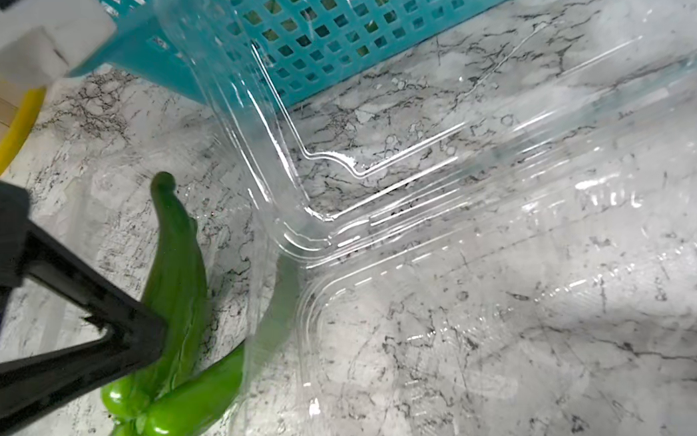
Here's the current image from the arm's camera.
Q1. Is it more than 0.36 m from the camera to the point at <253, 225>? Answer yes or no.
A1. No

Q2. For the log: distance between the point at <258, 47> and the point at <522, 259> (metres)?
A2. ~0.162 m

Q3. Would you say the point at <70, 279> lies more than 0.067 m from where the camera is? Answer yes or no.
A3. Yes

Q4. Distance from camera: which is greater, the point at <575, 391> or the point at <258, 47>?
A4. The point at <258, 47>

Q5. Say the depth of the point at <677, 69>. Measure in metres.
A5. ~0.190 m

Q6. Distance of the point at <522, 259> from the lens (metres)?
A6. ~0.189 m

